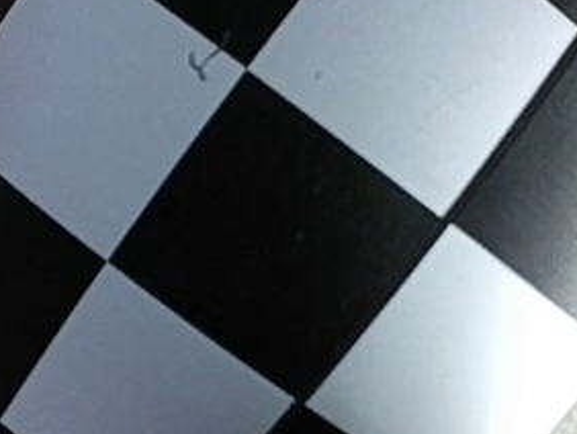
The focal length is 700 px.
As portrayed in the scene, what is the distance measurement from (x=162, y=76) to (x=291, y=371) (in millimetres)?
43

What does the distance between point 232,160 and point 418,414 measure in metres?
0.043

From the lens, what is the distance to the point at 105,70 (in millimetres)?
88

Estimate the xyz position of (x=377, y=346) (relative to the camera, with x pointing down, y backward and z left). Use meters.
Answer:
(0.017, -0.093, -0.012)

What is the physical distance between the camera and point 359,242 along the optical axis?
0.091m

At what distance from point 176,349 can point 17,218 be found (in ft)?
0.093

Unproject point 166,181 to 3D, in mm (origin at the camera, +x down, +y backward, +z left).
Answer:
(-5, -90, 16)

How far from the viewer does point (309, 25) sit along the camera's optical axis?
87 mm

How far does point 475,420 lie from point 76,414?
5.7 centimetres

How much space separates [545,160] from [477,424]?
3.8 cm

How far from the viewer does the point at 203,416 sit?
95 mm

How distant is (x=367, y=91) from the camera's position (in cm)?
8.8

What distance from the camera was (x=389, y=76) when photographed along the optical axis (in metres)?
0.088

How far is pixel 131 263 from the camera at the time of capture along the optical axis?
9.2cm

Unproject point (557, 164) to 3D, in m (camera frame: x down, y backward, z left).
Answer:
(-0.007, -0.089, -0.036)

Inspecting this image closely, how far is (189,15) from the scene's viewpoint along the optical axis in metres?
0.087

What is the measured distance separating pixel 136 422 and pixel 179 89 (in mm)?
47

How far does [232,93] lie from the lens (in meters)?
0.088
